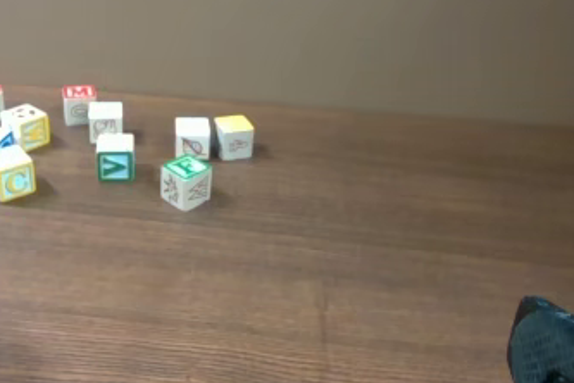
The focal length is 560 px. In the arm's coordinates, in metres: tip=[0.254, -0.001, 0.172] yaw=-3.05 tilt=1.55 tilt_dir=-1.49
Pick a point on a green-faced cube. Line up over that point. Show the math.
Green-faced cube: at (114, 144)
Where the gripper would land: below the image
Gap right in the image ≈ -0.094 m
Gap up in the image ≈ 0.344 m
Image right, in the arm's axes = (cos(yaw), sin(yaw)) = (cos(-3.05), sin(-3.05)) = (-0.996, -0.091)
Image up, in the arm's axes = (-sin(yaw), cos(yaw)) = (0.091, -0.996)
Move = gap right × image right + gap up × image up = -0.094 × (-0.996, -0.091) + 0.344 × (0.091, -0.996) = (0.125, -0.334) m
Goal = tip + move = (0.254, -0.001) + (0.125, -0.334) = (0.379, -0.335) m
Length of the move = √(0.125² + (-0.334)²) = 0.357 m
Lined up to begin with (within 0.02 m)? 0.357 ≥ 0.02, so no
